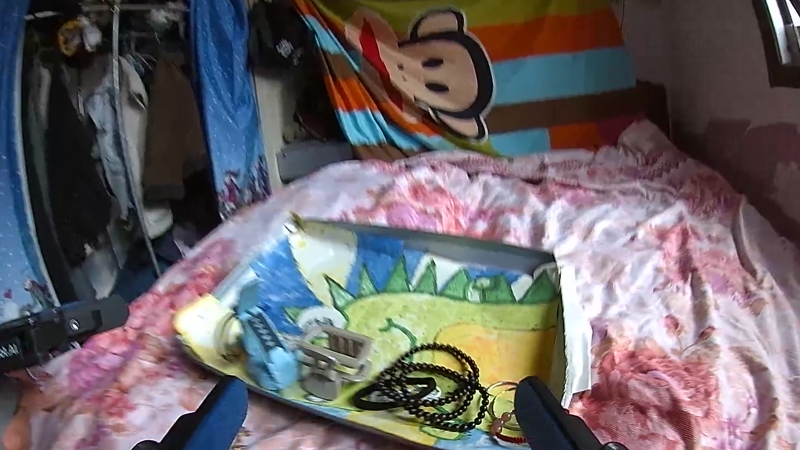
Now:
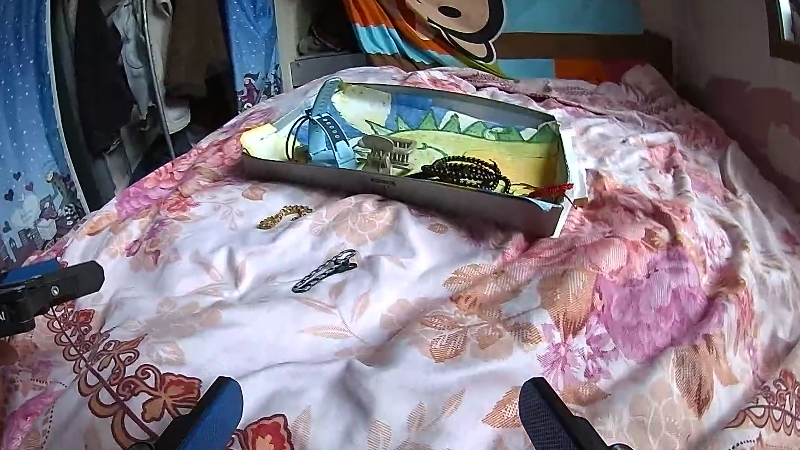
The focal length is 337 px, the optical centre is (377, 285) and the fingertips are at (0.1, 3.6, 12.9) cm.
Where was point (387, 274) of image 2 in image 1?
out of view
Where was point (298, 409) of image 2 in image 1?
out of view
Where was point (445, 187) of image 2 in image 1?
[398, 431]
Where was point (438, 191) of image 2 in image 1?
[392, 434]
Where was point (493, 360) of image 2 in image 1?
out of view
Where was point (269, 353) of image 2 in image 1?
out of view
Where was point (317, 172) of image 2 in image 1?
[253, 387]
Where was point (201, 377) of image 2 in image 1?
out of view
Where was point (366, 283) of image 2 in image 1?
out of view
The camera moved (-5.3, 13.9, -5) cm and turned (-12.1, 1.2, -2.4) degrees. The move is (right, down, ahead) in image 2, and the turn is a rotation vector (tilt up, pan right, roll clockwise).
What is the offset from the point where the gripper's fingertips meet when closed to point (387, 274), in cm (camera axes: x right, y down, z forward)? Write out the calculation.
Match in image 1: out of view, so can't triangulate
Estimated depth ≈ 24.3 cm
Right of the camera = (x - centre x) · depth / focal length = (387 - 377) · 24.3 / 337 = 0.7 cm
Down from the camera = (y - centre y) · depth / focal length = (274 - 285) · 24.3 / 337 = -0.8 cm
Offset = (right, down, depth) - fingertips = (0.7, -0.8, 24.3) - (0.1, 3.6, 12.9) = (0.6, -4.4, 11.4) cm
Between the fingers? no
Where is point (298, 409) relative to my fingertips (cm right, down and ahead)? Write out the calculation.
Match in image 1: out of view, so can't triangulate
Estimated depth ≈ 13.0 cm
Right of the camera ≈ -3.3 cm
Down from the camera ≈ 5.2 cm
Offset = (right, down, depth) - fingertips = (-3.3, 5.2, 13.0) - (0.1, 3.6, 12.9) = (-3.4, 1.6, 0.1) cm
Between the fingers? maybe
